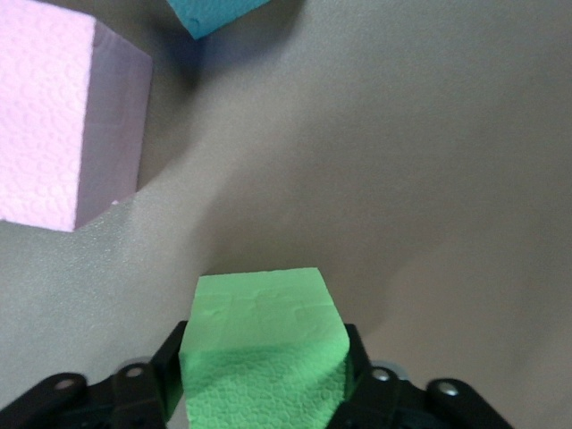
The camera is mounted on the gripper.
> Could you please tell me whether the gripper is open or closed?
Closed around the green block
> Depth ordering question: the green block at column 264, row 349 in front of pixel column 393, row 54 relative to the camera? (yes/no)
Yes
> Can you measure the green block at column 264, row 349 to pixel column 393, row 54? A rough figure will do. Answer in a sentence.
In the real scene, the green block at column 264, row 349 and pixel column 393, row 54 are separated by 14 cm, point to point.
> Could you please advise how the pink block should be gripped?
Gently, by its opposite sides
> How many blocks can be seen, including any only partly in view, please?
Three
